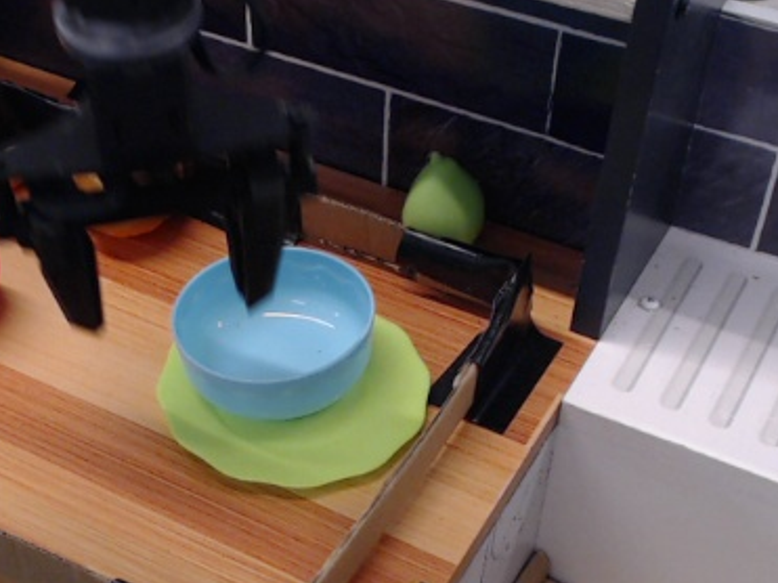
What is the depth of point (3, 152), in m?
0.381
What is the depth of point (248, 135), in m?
0.384
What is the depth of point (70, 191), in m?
0.397
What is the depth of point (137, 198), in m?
0.395
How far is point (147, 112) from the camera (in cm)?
36.4
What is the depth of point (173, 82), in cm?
35.8
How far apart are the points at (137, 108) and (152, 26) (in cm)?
2.9
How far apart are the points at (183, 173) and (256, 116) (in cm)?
3.0
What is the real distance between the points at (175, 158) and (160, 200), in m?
0.023
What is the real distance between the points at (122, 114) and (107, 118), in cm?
0.4
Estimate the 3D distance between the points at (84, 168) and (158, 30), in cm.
5.3
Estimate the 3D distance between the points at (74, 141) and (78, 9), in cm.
5.0
